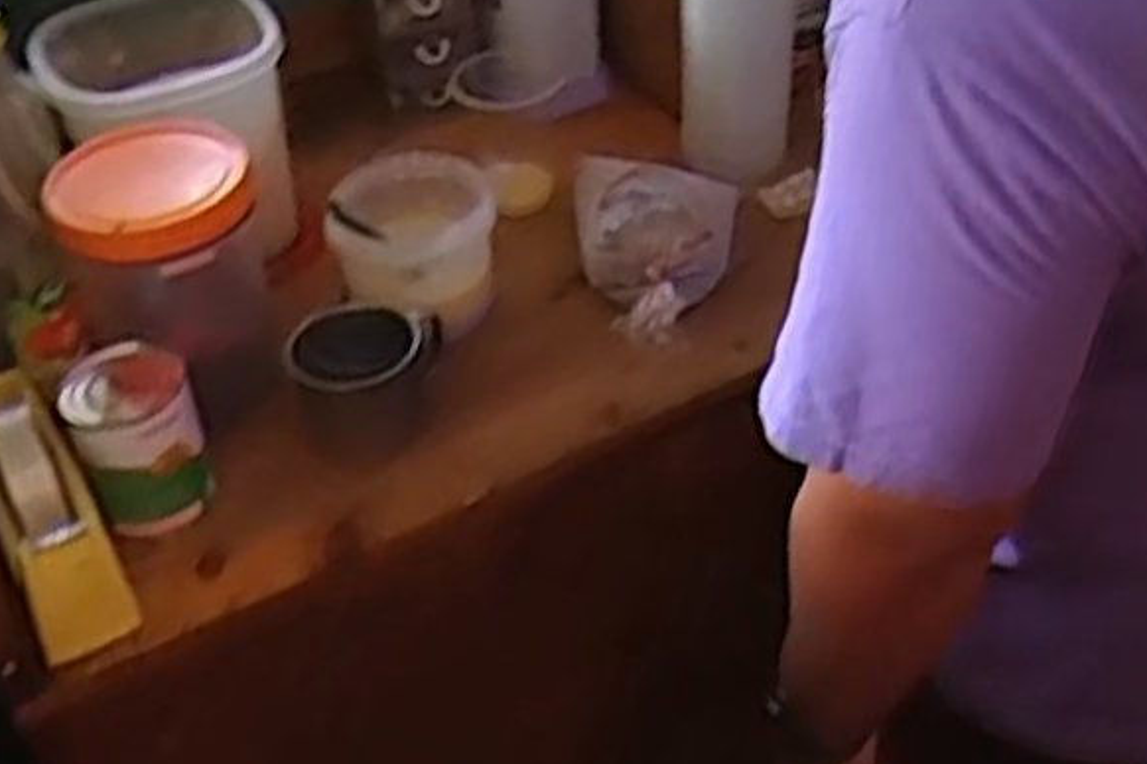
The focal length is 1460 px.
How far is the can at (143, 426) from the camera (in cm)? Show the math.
Edges: (105, 347), (177, 528)
Actual size ≈ 12.3 cm
Size in the image = sqrt((177 - 105)^2 + (528 - 347)^2) = 195 px
Distance from the camera = focal length * actual size / size in the image = 1460 * 12.3 / 195 = 92.1 cm
